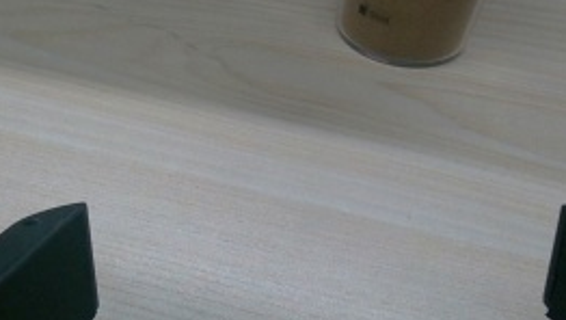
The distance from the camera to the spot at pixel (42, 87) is 18.5cm.
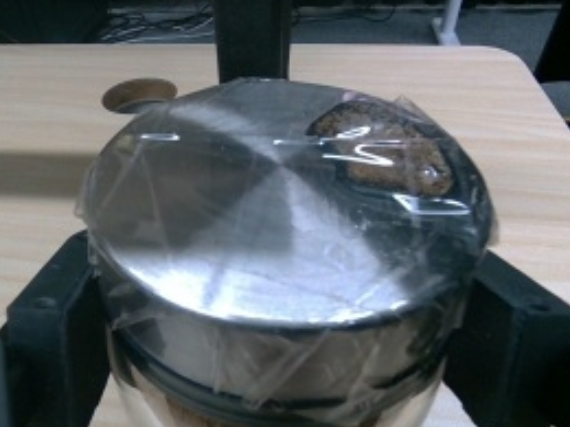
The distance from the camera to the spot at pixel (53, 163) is 21.3cm.
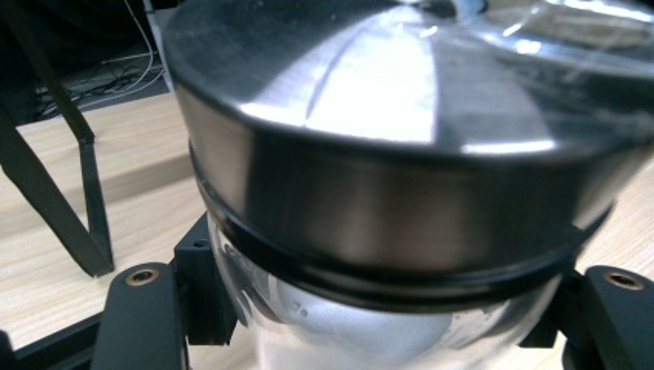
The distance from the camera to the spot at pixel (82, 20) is 162.2cm.
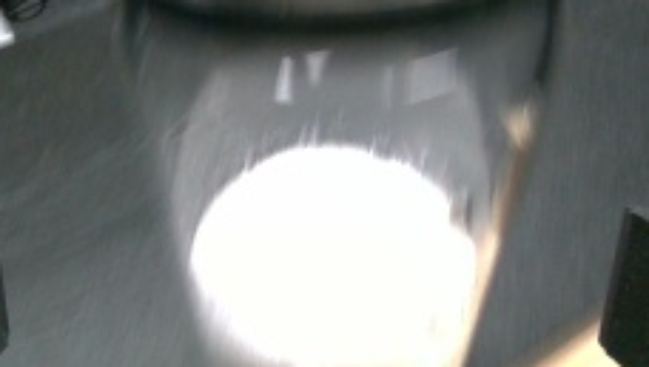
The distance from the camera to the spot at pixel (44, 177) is 44.9cm.
